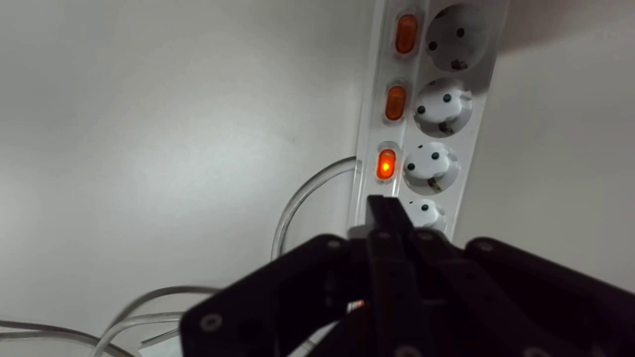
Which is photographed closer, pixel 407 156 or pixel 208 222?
pixel 407 156

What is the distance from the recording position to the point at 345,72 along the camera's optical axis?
271 mm

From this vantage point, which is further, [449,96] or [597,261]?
[597,261]

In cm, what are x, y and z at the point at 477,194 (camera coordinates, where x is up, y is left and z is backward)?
(-1.2, -13.7, -31.4)

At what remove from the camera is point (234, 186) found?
1.004 feet

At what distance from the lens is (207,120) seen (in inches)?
11.14

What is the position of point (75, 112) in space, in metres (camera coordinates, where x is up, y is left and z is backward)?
(0.052, 0.186, -0.279)

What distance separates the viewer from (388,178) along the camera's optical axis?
256mm

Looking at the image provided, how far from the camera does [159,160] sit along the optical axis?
295mm

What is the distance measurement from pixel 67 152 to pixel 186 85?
11.5cm

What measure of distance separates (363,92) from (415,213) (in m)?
0.10

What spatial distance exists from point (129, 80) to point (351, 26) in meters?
0.17

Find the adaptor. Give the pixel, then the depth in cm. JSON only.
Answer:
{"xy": [416, 141], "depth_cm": 24.6}

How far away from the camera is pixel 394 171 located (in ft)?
0.83

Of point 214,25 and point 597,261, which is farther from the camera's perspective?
point 597,261

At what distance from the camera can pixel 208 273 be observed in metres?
0.34

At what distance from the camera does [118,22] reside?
25.4 cm

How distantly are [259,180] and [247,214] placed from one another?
3.5 cm
